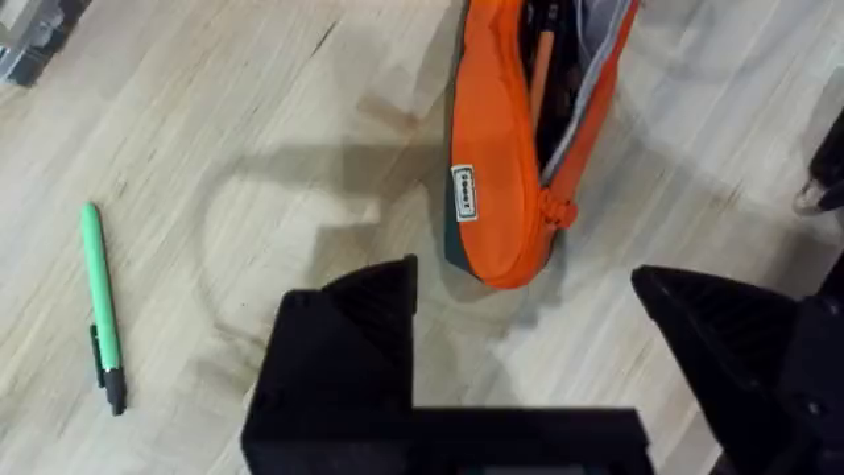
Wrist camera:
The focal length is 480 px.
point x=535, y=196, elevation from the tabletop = 9.1 cm
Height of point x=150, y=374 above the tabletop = 0.0 cm
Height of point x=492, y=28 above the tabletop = 5.5 cm
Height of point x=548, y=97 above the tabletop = 3.6 cm
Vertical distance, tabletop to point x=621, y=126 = 0.0 cm
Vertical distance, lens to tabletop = 35.7 cm
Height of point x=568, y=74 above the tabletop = 3.6 cm
